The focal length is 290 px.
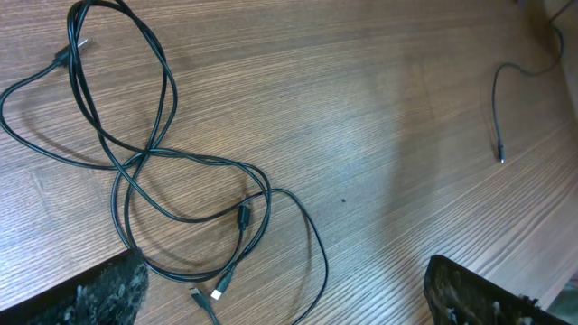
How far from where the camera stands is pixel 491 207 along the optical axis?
49.3 centimetres

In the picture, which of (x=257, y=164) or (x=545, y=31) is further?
(x=545, y=31)

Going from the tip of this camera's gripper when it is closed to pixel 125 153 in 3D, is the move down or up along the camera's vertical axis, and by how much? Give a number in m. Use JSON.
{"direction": "up", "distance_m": 0.043}

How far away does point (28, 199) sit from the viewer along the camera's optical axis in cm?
22.5

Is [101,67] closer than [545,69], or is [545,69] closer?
[101,67]

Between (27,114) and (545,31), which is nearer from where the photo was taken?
(27,114)

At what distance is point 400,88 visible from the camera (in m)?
0.421

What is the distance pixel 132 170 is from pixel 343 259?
248mm

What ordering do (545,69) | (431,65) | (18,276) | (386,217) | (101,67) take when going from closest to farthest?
(18,276)
(101,67)
(386,217)
(431,65)
(545,69)

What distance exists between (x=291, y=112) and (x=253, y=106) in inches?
1.80

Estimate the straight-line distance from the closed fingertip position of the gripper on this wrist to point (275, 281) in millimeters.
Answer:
232

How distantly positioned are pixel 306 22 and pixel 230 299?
325mm

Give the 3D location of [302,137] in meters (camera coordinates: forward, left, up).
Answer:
(0.340, -0.016, 0.030)

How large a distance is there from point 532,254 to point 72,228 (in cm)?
70.4

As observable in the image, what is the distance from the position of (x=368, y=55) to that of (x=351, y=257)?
0.267 metres

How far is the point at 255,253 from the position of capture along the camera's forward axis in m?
0.302

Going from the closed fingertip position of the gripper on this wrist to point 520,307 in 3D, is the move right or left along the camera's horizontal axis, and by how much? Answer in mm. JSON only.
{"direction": "right", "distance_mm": 50}

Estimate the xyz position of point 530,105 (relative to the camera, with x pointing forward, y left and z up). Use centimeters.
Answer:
(58.5, -48.7, 11.7)

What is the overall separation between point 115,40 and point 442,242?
1.566 ft

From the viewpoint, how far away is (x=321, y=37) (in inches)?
14.44

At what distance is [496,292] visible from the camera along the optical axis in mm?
68

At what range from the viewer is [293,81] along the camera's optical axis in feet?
1.123

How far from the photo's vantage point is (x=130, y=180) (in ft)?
0.794

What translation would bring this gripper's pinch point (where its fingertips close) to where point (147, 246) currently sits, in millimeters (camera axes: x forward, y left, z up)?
(163, 125, -40)

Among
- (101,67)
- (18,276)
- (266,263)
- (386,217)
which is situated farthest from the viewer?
(386,217)

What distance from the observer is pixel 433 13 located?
1.548 ft

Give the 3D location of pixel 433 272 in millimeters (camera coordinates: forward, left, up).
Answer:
(91, -45, -34)
